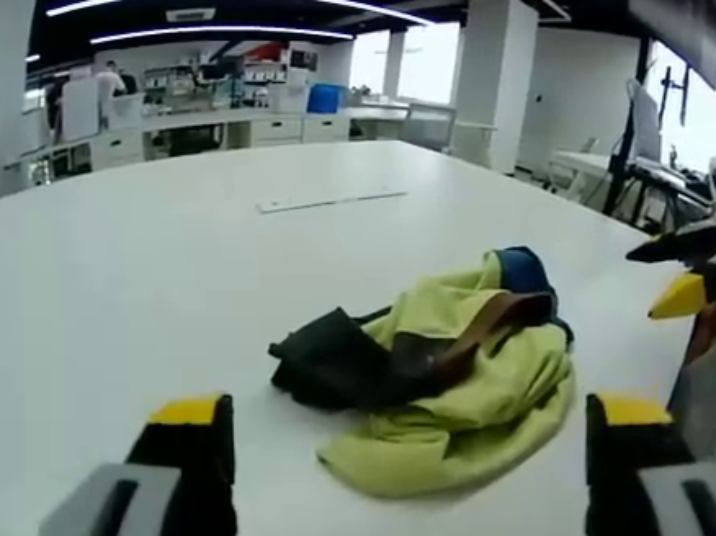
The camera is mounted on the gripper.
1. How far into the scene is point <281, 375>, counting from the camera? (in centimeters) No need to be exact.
24cm
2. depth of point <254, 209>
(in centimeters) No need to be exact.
56cm
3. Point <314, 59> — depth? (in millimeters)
4791mm
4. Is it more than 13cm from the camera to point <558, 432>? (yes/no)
yes
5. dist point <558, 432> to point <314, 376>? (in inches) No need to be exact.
7in
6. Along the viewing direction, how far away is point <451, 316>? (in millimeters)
257mm
